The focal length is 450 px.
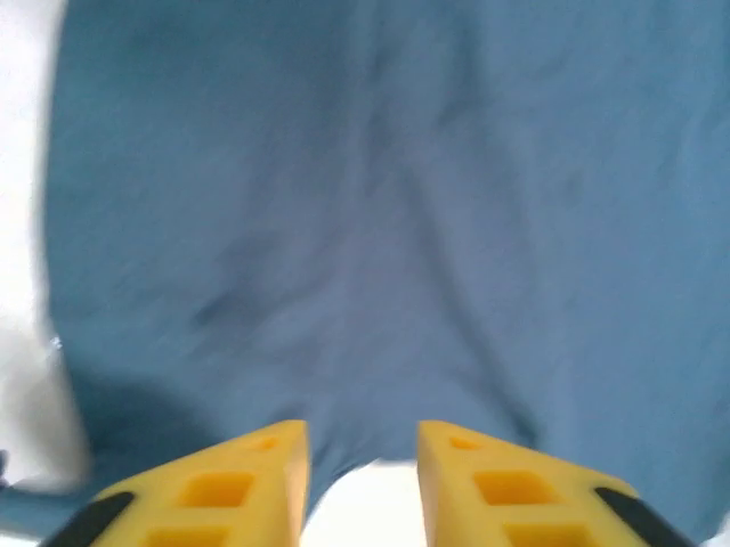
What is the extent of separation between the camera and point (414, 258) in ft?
0.777

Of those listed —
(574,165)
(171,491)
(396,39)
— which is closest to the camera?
(171,491)

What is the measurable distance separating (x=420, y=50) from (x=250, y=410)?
0.196 metres

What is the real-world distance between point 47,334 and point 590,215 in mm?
290

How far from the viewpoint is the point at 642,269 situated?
0.294 m

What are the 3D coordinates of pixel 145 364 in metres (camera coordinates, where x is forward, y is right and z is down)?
(0.206, -0.098, 0.041)

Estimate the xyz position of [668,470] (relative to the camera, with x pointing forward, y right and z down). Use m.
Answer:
(0.360, 0.253, 0.159)

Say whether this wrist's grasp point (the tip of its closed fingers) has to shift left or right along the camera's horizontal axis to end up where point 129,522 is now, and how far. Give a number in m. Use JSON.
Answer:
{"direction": "left", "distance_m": 0.030}

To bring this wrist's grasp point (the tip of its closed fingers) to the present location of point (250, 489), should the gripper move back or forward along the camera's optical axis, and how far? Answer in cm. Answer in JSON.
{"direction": "back", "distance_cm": 2.6}

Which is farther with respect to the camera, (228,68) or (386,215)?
(386,215)

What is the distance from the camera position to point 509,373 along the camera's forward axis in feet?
0.914

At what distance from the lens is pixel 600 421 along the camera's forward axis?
0.318 meters

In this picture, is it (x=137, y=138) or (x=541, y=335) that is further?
(x=541, y=335)

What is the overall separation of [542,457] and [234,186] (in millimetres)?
167

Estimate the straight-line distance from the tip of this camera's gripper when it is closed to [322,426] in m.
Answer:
0.160

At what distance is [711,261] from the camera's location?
31.4cm

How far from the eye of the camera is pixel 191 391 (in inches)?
8.49

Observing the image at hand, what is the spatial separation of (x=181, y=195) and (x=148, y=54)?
56 millimetres

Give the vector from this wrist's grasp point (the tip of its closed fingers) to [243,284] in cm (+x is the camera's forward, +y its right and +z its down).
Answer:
(11.8, -5.5, -3.1)

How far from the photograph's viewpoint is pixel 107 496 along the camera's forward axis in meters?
0.063

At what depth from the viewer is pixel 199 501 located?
0.071 metres

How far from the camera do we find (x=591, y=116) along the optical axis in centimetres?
25.1

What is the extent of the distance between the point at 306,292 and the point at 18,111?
0.446 feet

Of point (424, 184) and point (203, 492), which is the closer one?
point (203, 492)

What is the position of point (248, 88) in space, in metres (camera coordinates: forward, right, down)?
(0.191, -0.047, -0.080)

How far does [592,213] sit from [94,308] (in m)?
0.272

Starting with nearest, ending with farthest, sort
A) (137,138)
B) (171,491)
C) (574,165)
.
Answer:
(171,491) < (137,138) < (574,165)
